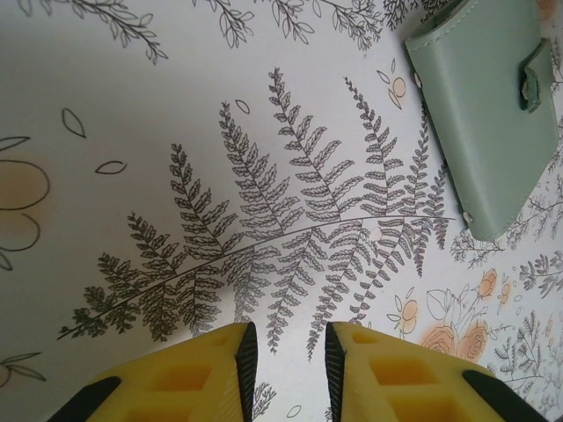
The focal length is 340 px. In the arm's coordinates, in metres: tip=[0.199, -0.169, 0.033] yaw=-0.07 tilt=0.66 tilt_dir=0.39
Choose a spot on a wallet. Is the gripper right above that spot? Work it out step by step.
Wallet: pixel (479, 54)
Where the gripper would land: (252, 308)
Error right in the picture: about 0.094 m
Error up in the picture: about 0.086 m
Picture right, in the arm's axes = (cos(yaw), sin(yaw)) = (cos(-0.07), sin(-0.07)) = (0.998, -0.070)
Picture up, in the arm's axes = (-sin(yaw), cos(yaw)) = (0.070, 0.998)
Move = error right * picture right + error up * picture up = 0.094 * (0.998, -0.070) + 0.086 * (0.070, 0.998) = (0.100, 0.079) m
New position = tip + move = (0.199, -0.169) + (0.100, 0.079) = (0.299, -0.090) m
Distance to move = sqrt(0.100^2 + 0.079^2) = 0.127 m
Lined up (within 0.02 m)? 0.127 >= 0.02, so no
